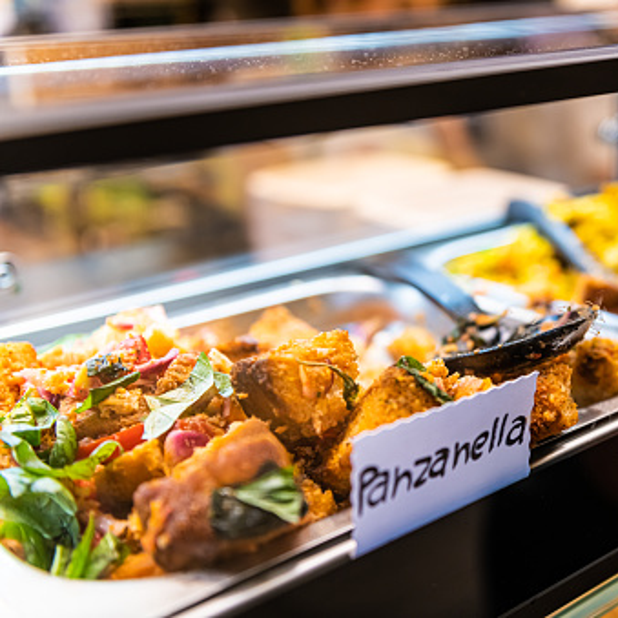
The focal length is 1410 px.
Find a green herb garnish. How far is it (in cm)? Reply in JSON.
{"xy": [257, 505], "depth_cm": 61.4}
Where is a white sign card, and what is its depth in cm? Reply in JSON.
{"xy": [438, 462], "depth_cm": 65.6}
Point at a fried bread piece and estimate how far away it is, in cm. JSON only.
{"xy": [194, 498], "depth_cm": 60.9}
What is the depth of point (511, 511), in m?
0.706
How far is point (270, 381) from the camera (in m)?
0.676
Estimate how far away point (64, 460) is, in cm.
65.3
